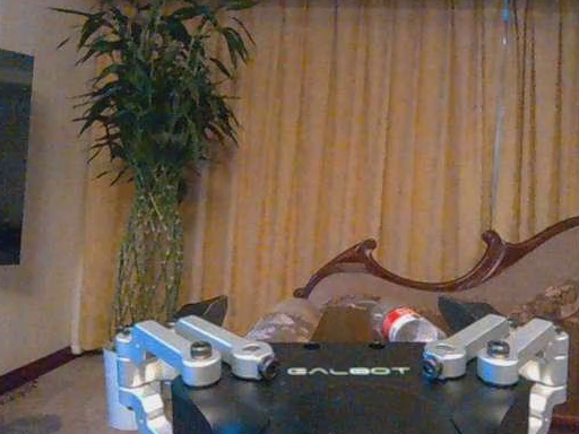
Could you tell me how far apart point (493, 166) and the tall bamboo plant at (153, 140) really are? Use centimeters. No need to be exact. 184
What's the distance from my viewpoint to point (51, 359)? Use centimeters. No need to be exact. 266
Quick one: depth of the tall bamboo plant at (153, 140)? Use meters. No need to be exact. 2.02
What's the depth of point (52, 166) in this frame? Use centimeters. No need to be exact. 256
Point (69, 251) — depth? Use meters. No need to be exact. 2.76
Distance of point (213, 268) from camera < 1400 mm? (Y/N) N.
